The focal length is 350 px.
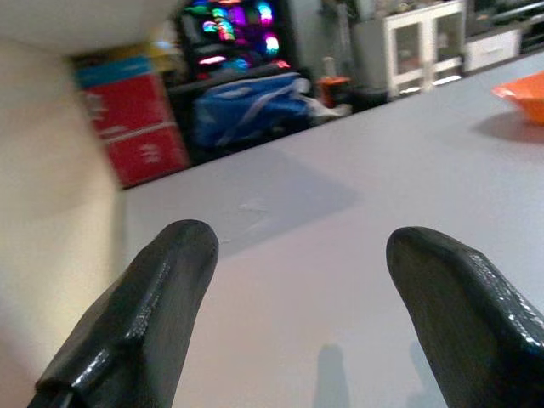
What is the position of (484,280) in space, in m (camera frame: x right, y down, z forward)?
(0.040, 0.015, 0.067)

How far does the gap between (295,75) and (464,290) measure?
2.889ft

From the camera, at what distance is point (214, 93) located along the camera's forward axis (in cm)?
86.1

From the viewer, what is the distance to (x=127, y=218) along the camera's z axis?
560 mm

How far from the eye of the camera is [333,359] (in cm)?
24.1

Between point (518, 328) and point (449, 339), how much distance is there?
0.017 m

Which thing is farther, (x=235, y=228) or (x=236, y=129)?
(x=236, y=129)

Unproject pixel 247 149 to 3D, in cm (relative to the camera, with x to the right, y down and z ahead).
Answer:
(-7.1, -14.1, 89.1)

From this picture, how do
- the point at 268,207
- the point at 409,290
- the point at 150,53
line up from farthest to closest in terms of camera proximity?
the point at 150,53 → the point at 268,207 → the point at 409,290

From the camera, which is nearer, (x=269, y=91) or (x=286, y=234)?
(x=286, y=234)

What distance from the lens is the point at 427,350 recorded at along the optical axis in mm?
84

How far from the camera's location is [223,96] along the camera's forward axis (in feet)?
2.793

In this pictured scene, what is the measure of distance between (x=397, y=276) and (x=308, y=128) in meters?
0.816

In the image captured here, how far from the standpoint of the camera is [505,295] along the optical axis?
0.209 feet

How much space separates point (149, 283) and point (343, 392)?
19.6 cm

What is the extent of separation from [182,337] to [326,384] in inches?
7.14

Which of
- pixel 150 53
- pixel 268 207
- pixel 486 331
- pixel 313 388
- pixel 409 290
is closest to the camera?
pixel 486 331

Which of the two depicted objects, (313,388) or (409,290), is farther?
(313,388)

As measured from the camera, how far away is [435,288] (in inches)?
3.09

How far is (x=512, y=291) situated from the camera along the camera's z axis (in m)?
0.065

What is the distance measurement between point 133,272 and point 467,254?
70 mm

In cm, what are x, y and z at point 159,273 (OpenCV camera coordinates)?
(-2.3, 1.4, 6.9)

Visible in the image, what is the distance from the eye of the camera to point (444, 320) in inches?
2.95
